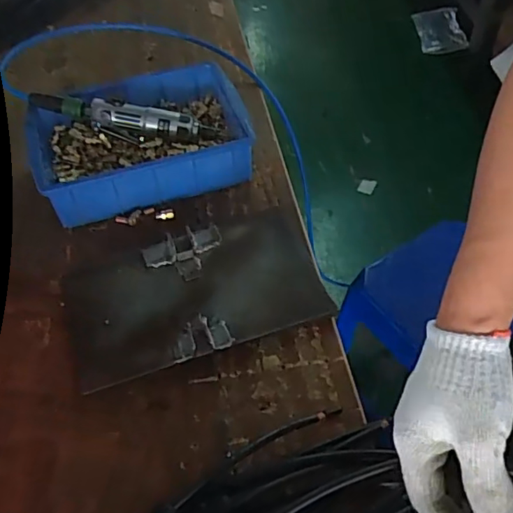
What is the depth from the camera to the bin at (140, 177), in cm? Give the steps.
Edge pixels: (32, 173), (249, 114)
Real size across the line of sight: about 32.6 cm
Size in the image = sqrt((249 - 32)^2 + (173 - 114)^2) = 225 px
Focal length: about 540 px
Depth = focal length * real size / size in the image = 540 * 32.6 / 225 = 78.2 cm
